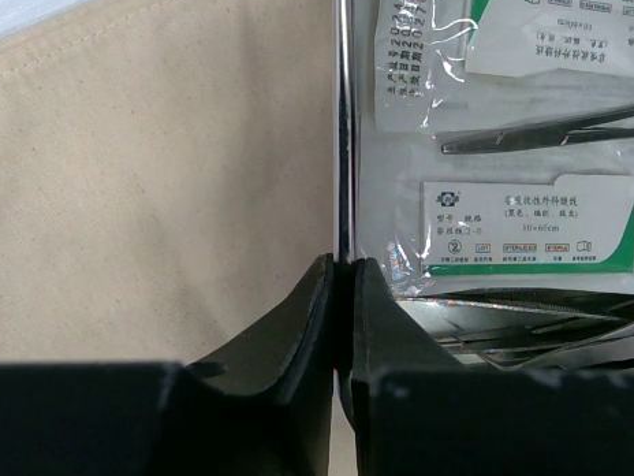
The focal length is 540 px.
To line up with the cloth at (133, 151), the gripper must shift left.
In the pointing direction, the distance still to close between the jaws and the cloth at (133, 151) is 33 millimetres.
